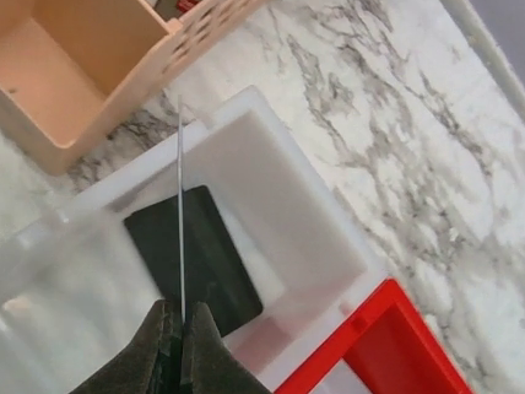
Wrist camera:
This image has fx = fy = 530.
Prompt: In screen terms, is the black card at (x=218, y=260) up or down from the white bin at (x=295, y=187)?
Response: down

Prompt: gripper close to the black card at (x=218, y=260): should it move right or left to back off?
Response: left

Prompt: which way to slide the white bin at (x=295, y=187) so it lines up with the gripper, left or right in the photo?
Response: left

